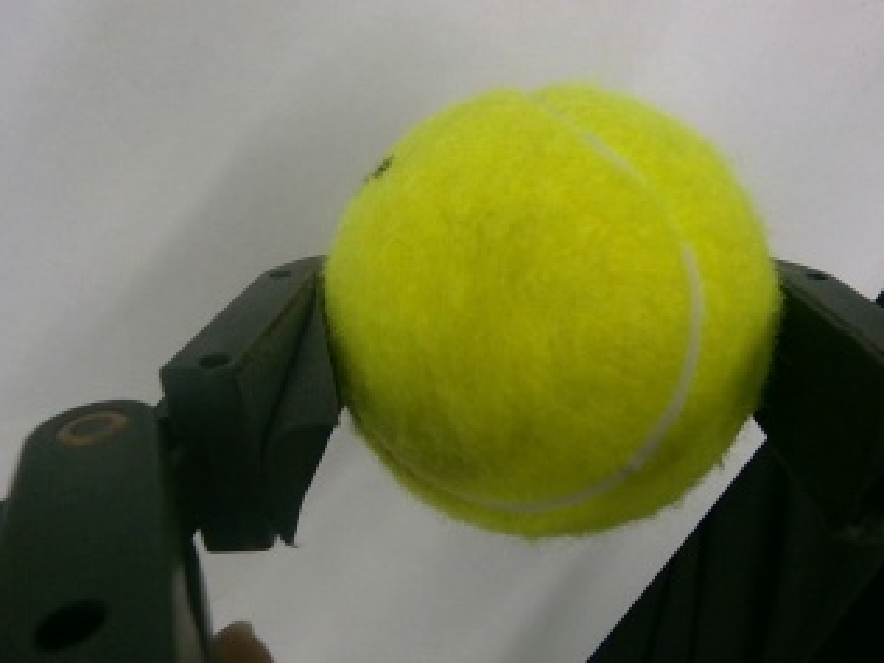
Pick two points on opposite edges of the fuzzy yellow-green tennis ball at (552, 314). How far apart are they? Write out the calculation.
Real span ~ 5.4 cm
Edge pixels: (486, 97), (617, 524)
Span in the image = sqrt((617 - 486)**2 + (524 - 97)**2) = 447 px
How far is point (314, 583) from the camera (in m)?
0.175
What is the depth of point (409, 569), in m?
0.181
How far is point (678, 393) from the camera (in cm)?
6.4
